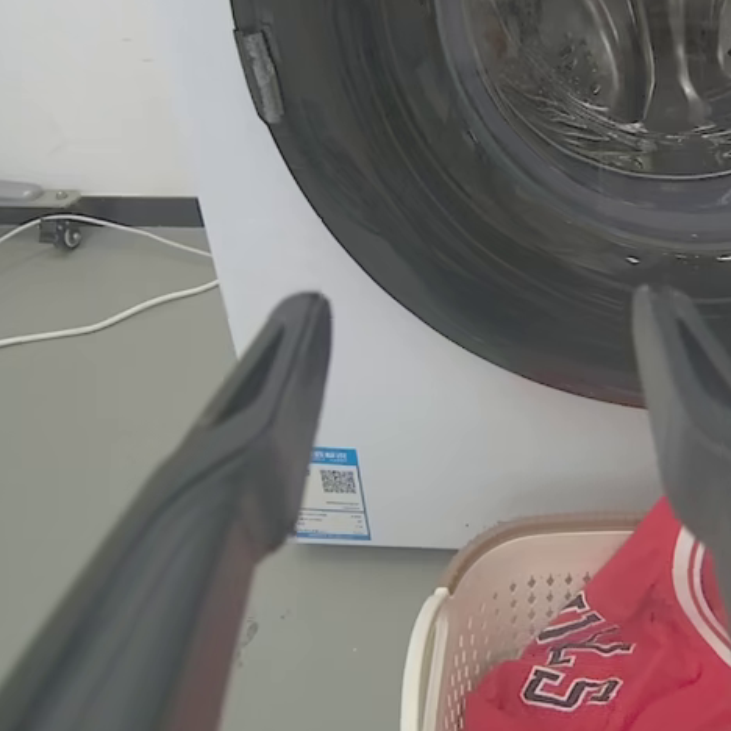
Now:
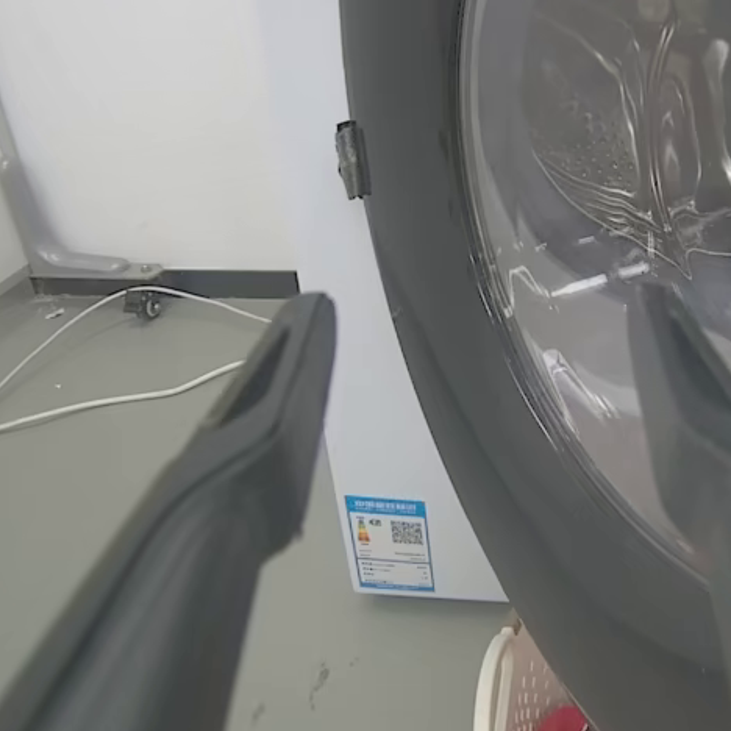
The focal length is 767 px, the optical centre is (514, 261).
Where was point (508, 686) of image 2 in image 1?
[443, 649]
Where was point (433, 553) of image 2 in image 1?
[367, 501]
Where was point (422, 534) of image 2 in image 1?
[355, 483]
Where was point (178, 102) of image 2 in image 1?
[87, 11]
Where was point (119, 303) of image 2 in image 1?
[34, 233]
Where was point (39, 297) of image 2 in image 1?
out of view
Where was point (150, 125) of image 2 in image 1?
[58, 37]
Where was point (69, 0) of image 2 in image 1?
out of view
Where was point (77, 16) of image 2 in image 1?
out of view
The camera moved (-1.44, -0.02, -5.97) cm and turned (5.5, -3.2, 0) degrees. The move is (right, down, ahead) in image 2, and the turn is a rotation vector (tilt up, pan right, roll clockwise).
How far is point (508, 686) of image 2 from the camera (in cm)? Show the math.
In image 1: (443, 649)
Lens distortion: small
Without the rotation = (443, 649) rotated by (-5.5, 3.2, 0) degrees = (483, 745)
Shift in y = 745 - 686 = 59 px
Pixels from centre = 745 - 261 = 484 px
Depth = (focal length * move down - pixels from centre * move ahead) / shift = (767 * (-0.02) - 484 * (-5.97)) / 59 = (-15.34 - (-2889.48)) / 59 = 2874.14 / 59 = 48.7 cm
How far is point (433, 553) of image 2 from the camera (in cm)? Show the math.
In image 1: (367, 501)
Lens distortion: small
Without the rotation = (367, 501) rotated by (-5.5, 3.2, 0) degrees = (407, 582)
Shift in y = 582 - 553 = 29 px
Pixels from centre = 582 - 261 = 321 px
Depth = (focal length * move down - pixels from centre * move ahead) / shift = (767 * (-0.02) - 321 * (-5.97)) / 29 = (-15.34 - (-1916.37)) / 29 = 1901.03 / 29 = 65.6 cm
